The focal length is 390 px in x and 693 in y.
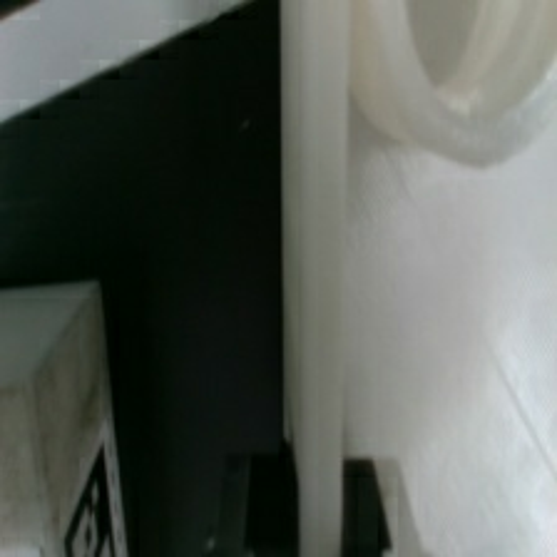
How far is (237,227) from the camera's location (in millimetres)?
93

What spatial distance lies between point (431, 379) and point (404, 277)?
0.02 metres

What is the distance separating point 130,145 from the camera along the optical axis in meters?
0.09

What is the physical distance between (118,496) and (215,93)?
0.204 ft

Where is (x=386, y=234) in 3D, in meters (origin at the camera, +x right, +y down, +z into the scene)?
(0.024, -0.005, 0.089)

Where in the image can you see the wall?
[317,225]

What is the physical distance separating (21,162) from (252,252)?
5.3cm

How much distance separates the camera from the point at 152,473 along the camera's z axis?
0.10 m

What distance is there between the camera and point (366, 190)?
8.7 cm

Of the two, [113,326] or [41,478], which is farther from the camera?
[113,326]

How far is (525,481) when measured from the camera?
102 mm

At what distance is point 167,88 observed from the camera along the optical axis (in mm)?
87

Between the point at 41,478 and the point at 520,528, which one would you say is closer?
the point at 41,478

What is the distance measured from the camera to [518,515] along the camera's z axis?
103mm

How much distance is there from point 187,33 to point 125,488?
0.218ft

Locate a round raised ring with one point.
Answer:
(461, 100)

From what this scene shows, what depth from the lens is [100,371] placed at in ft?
0.30

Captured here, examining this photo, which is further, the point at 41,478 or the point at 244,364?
the point at 244,364

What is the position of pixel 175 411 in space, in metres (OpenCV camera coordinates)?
(-0.027, 0.020, 0.100)
